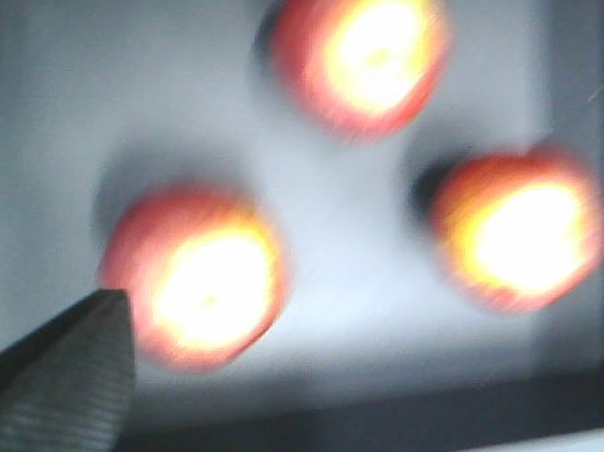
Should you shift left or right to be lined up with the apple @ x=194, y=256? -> left
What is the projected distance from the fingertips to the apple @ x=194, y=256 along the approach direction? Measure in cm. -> roughly 11.3 cm
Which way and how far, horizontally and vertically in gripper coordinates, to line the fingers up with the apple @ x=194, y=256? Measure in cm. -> left by 6.3 cm, then down by 4.5 cm
